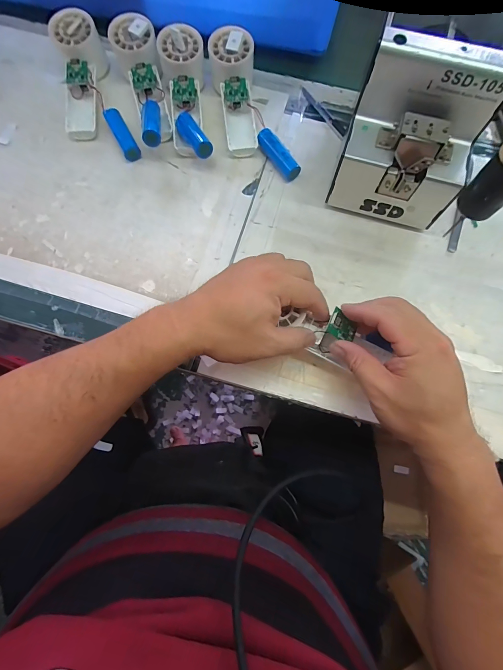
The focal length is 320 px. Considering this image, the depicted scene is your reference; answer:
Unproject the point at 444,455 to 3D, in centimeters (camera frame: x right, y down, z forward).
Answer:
(14.7, 9.2, 24.3)

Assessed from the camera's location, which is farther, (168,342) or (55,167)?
(55,167)

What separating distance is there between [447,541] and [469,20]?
0.474 m

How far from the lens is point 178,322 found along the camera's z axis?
0.257 meters

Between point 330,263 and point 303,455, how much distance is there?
28.6cm

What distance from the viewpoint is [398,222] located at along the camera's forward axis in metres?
0.379

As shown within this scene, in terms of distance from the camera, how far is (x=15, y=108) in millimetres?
427

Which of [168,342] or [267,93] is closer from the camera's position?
[168,342]

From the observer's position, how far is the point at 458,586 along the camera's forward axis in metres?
0.250

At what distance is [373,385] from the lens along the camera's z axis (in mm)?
264

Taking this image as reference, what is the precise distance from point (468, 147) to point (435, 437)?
290 mm

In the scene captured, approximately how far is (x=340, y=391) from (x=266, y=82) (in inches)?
17.28

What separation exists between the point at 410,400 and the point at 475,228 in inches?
10.85

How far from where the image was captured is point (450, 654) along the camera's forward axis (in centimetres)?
24.4

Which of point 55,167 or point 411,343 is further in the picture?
point 55,167

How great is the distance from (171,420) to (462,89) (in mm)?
990

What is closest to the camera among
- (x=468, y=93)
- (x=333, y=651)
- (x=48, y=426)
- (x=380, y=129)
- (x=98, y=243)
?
(x=48, y=426)

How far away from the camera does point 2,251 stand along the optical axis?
38.1cm

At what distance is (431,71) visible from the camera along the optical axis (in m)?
0.280

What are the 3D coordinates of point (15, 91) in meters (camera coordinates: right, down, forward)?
(-0.320, -0.330, 0.431)

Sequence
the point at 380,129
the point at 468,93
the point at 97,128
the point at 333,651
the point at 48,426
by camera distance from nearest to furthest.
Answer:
1. the point at 48,426
2. the point at 333,651
3. the point at 468,93
4. the point at 380,129
5. the point at 97,128

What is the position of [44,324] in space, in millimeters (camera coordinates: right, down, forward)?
(-229, -11, 352)

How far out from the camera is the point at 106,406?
25.1 cm
